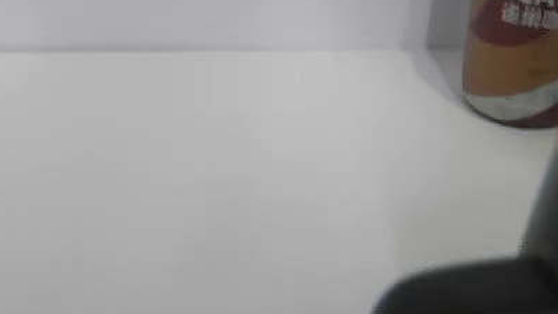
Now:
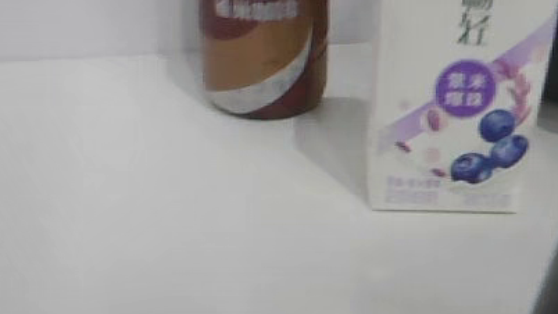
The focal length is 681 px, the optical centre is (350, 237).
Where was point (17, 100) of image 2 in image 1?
[281, 91]
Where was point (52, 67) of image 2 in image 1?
[304, 58]
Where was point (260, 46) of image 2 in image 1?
[541, 55]
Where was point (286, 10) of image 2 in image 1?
out of view
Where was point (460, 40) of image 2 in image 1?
out of view
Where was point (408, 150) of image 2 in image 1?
out of view
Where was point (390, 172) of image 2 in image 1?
out of view
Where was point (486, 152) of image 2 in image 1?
out of view
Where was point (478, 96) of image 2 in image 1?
out of view
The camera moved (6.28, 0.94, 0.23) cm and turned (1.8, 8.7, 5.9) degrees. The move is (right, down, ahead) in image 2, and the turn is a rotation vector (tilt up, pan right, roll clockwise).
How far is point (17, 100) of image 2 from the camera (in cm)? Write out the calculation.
Match in image 1: (281, 91)
Lens distortion: small
With the camera's turn undone = (281, 91) rotated by (-1.8, -8.7, -5.9) degrees = (161, 123)
Parallax in x = 161 - 17 = 144 px
Pixels from centre = 161 - 350 = -189 px
Depth = (focal length · move right - pixels from centre · move ahead) / parallax = (681 · 6.28 - (-189) · 0.23) / 144 = (4276.68 - (-43.47)) / 144 = 4320.15 / 144 = 30.0 cm
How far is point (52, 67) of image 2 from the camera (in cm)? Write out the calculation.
Match in image 1: (304, 58)
Lens distortion: small
With the camera's turn undone = (304, 58) rotated by (-1.8, -8.7, -5.9) degrees = (182, 88)
Parallax in x = 182 - 52 = 130 px
Pixels from centre = 182 - 350 = -168 px
Depth = (focal length · move right - pixels from centre · move ahead) / parallax = (681 · 6.28 - (-168) · 0.23) / 130 = (4276.68 - (-38.64)) / 130 = 4315.32 / 130 = 33.2 cm
